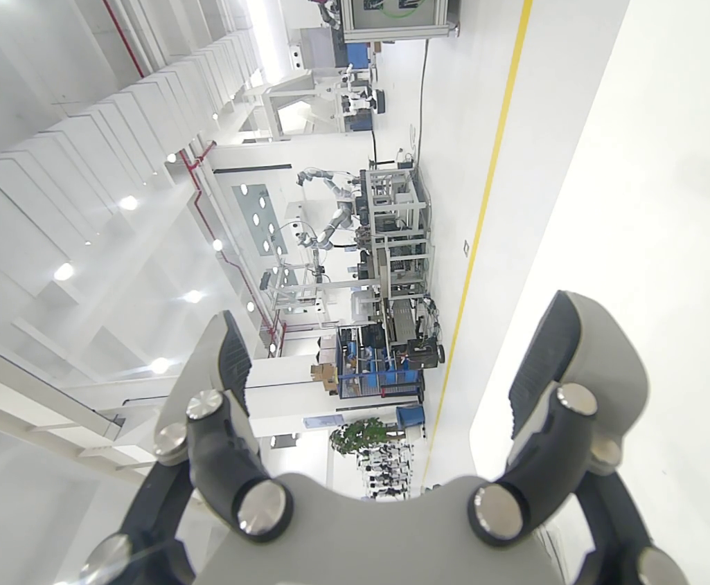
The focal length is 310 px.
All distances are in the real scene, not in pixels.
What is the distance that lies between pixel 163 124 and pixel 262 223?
264.1cm

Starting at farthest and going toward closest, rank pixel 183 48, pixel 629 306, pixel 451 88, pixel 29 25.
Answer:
pixel 183 48 > pixel 29 25 > pixel 451 88 > pixel 629 306

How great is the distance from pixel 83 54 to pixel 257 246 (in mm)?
3676

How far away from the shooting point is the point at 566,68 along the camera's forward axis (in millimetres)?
1256

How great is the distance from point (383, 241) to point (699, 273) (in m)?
4.08

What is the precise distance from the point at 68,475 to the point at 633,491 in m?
6.02

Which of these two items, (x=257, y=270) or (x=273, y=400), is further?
(x=257, y=270)

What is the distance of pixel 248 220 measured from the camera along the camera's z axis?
662.4 centimetres

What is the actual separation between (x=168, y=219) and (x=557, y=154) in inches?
202.60

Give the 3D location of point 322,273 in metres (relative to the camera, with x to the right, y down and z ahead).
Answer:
(-0.499, -0.319, 5.191)

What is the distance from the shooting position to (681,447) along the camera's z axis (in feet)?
0.68

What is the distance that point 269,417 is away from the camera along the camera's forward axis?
5.80 m

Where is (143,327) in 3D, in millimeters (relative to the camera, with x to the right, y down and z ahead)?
(-3170, 536, 5011)

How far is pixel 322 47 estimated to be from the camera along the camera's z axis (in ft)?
16.93

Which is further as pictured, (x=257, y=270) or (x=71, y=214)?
(x=257, y=270)

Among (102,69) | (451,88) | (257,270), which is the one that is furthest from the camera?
(257,270)

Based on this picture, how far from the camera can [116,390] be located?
4773 mm

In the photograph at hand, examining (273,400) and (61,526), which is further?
(273,400)

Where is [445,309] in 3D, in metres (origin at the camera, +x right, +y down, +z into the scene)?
(1.119, 0.202, 3.662)

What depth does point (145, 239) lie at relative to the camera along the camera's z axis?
4.52 m

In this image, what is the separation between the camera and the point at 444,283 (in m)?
3.62

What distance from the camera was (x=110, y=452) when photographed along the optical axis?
4785mm

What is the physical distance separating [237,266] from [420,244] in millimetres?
4314
